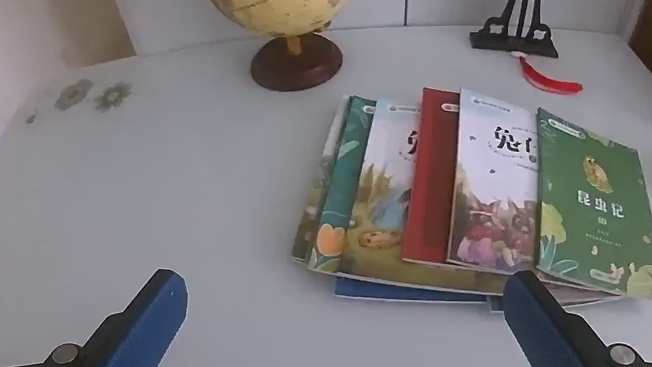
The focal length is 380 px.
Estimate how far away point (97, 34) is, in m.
1.890
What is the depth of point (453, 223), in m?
0.320
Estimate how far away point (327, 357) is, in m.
0.291
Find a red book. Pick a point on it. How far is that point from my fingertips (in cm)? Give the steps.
Where the fingertips would meet: pixel (342, 260), depth ~ 13.1 cm
Red book: pixel (430, 207), depth ~ 34.3 cm
Forward = object depth - fingertip depth = 34.3 - 13.1 = 21.2 cm
Right of the fingertips ~ 8.2 cm
Down from the fingertips ~ 0.7 cm
Distance = sqrt(forward**2 + right**2 + down**2) = sqrt(21.2**2 + 8.2**2 + 0.7**2) = 22.7 cm
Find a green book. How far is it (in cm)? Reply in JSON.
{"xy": [598, 240], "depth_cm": 31.2}
